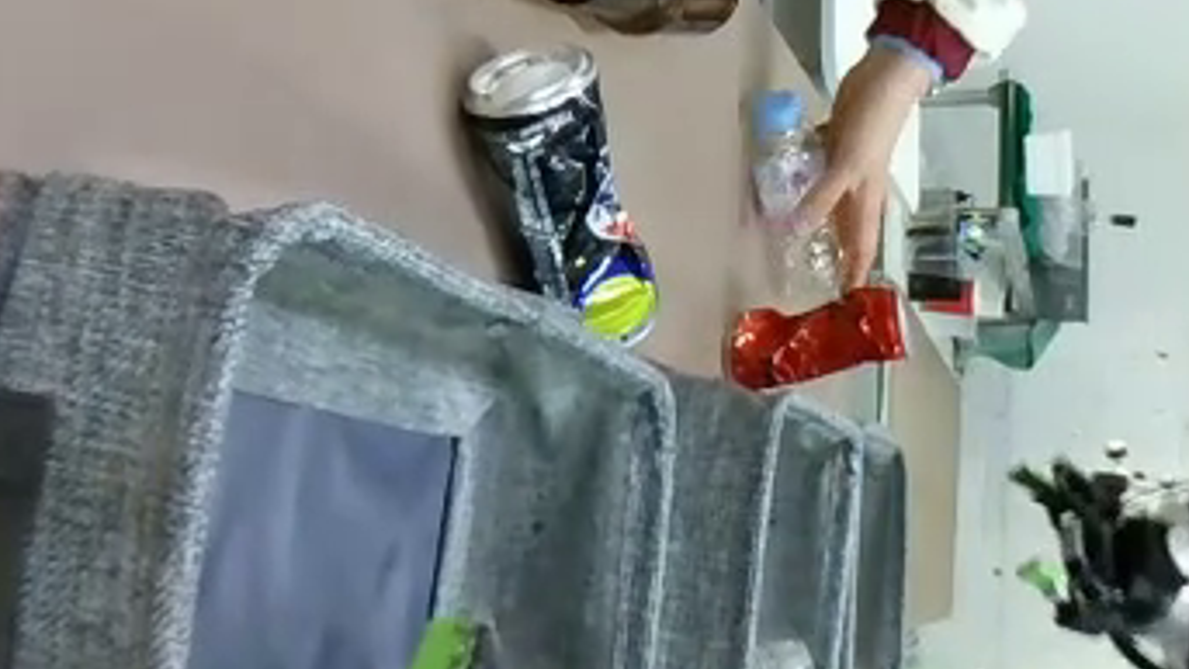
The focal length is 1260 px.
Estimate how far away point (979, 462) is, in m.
3.709
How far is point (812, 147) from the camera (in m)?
0.963
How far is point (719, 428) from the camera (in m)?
0.538
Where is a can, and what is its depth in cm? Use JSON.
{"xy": [532, 98], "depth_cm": 47.7}
